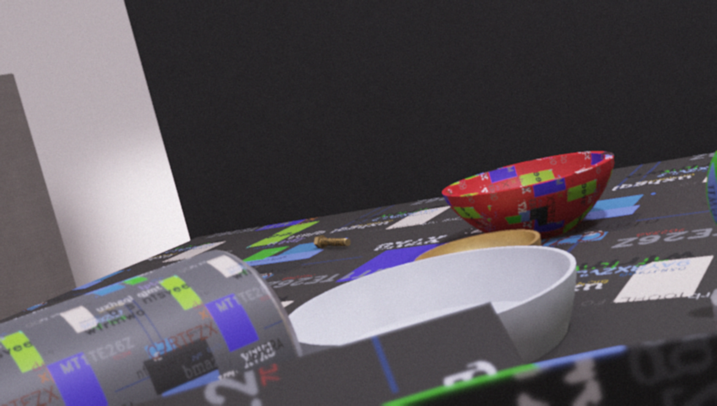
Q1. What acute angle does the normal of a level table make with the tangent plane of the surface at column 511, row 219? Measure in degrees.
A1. 39

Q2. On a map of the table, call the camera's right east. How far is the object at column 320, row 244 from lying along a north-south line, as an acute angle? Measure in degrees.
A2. 34

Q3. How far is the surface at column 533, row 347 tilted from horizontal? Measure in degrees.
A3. 68

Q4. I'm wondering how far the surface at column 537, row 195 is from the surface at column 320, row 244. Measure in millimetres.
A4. 236

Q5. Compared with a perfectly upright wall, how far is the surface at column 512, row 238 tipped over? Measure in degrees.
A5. 12

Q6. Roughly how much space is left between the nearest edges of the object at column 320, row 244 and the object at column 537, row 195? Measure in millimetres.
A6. 114

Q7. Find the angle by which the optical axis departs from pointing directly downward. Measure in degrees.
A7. 83

